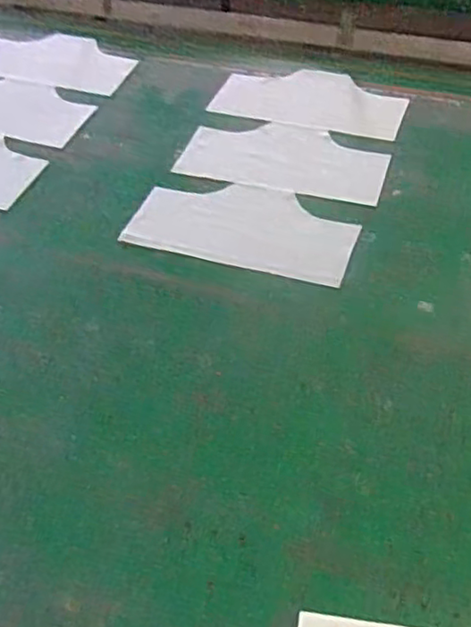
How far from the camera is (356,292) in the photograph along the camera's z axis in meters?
0.837

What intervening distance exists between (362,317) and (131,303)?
0.303m

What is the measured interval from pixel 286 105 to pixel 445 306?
52.8 centimetres

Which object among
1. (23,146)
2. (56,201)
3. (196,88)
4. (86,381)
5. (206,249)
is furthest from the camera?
(196,88)

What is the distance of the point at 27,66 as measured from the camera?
127.9 centimetres

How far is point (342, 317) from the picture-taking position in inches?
32.13

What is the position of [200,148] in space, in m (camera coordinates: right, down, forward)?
(-0.057, -0.276, 1.101)

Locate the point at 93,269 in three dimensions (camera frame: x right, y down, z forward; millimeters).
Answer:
(-195, -61, 924)

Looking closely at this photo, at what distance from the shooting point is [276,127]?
1.120 meters

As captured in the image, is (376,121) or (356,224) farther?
(376,121)

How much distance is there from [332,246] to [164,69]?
0.638m

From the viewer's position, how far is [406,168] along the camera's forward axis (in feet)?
3.299

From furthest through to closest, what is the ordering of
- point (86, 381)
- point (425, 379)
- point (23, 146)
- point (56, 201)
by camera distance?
1. point (23, 146)
2. point (56, 201)
3. point (86, 381)
4. point (425, 379)

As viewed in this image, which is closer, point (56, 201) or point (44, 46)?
point (56, 201)

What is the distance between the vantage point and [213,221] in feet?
3.144

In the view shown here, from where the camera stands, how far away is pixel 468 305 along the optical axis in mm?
802

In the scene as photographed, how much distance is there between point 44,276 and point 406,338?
1.615ft

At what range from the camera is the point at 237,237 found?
934 millimetres

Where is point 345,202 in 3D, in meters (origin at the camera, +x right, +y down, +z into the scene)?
(0.165, -0.167, 0.967)

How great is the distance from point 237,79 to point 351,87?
21.2 cm

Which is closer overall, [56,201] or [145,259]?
[145,259]

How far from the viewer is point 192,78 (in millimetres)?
1311

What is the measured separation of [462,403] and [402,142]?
508mm
